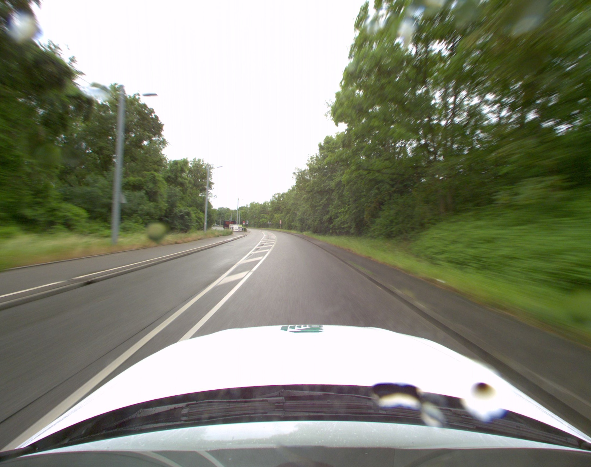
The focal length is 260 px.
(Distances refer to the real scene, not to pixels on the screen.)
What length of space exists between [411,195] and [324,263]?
12.8m

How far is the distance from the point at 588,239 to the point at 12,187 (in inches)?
991

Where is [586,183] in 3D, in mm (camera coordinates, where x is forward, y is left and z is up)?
(8884, -10149, 1738)

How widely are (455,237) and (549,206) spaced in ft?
8.75

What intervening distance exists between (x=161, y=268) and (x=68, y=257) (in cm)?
380

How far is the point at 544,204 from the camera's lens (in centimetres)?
812

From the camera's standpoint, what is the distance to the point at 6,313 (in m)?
4.90

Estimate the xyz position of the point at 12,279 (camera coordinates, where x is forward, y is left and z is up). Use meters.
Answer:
(6.90, 7.37, -1.19)

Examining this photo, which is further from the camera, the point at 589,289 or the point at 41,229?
the point at 41,229

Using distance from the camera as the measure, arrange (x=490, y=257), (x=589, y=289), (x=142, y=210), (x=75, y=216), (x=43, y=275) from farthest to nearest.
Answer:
(x=142, y=210) → (x=75, y=216) → (x=43, y=275) → (x=490, y=257) → (x=589, y=289)

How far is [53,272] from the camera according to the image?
7.90 meters

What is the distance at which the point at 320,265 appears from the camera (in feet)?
34.4

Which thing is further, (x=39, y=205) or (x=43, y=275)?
(x=39, y=205)

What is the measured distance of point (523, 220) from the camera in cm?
826

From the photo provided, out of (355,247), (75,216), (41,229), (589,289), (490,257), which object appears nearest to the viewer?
(589,289)

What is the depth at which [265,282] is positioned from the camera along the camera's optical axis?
734cm

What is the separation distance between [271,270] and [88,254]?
8324 millimetres

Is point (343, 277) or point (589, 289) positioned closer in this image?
point (589, 289)

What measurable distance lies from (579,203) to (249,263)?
1067cm

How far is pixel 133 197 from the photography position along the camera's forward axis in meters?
23.9

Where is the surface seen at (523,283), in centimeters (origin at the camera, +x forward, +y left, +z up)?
(472, -416, -90)

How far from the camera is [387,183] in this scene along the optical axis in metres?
22.5

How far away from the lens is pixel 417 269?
7708mm
